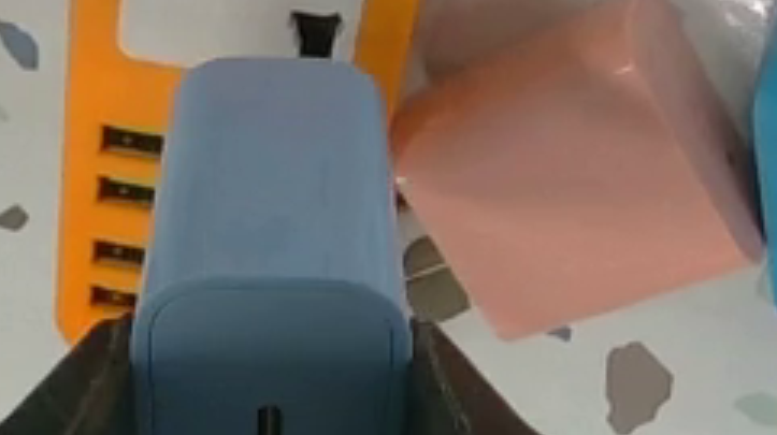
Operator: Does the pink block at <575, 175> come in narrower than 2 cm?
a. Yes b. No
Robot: b.
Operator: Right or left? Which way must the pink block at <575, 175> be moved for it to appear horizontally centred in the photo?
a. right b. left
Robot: b.
